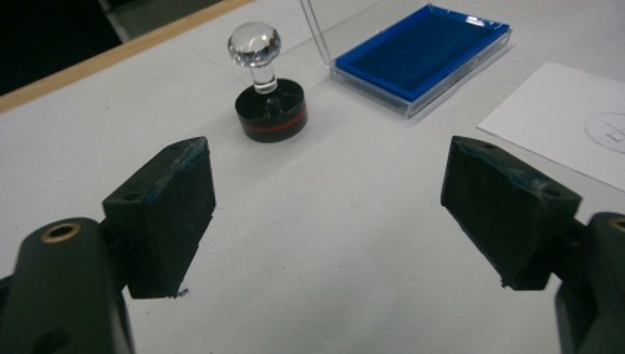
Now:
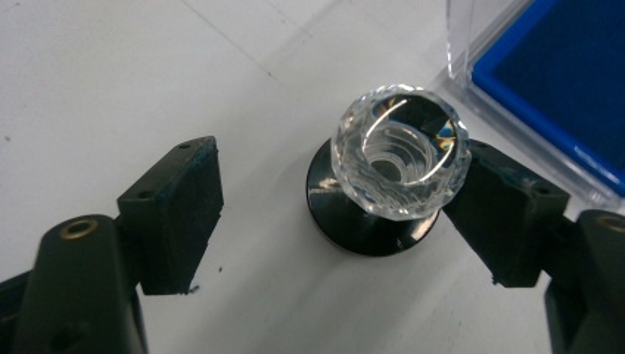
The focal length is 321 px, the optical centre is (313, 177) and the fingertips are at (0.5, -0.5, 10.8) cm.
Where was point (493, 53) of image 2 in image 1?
[351, 57]
